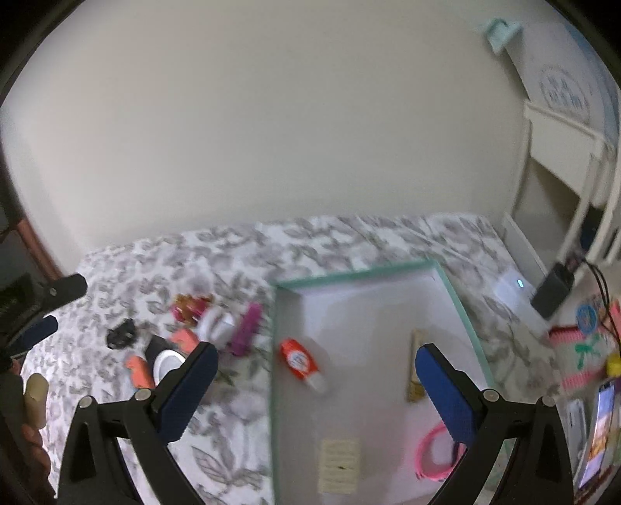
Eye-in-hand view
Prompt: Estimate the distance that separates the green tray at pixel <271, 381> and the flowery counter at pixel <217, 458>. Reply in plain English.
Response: About 11.6 cm.

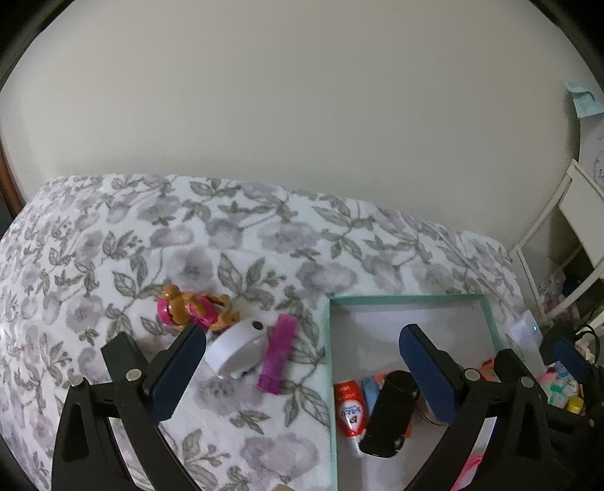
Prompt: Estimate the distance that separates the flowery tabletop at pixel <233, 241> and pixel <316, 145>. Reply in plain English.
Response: About 19.0 cm.

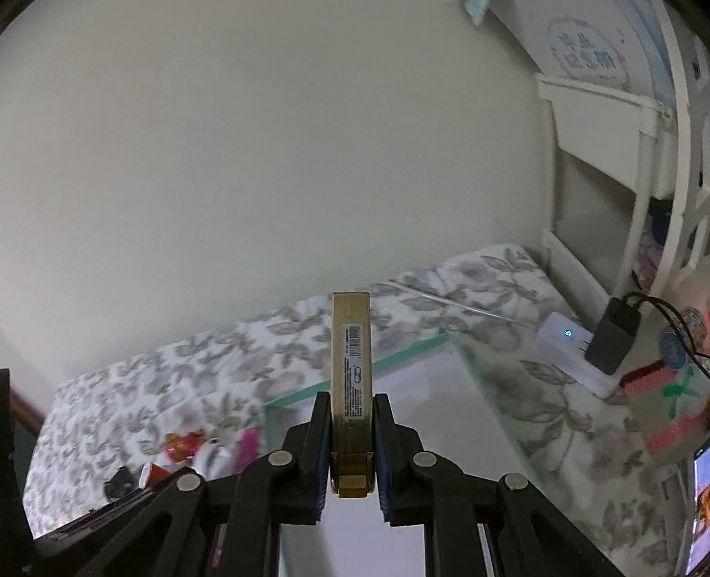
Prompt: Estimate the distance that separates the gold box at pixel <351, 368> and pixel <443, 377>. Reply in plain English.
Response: About 23.8 cm.

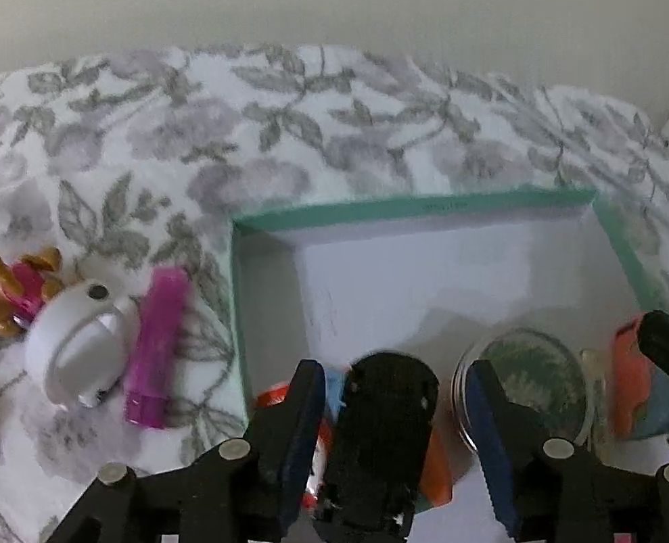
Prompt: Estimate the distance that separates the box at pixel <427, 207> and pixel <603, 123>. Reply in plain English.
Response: About 25.6 cm.

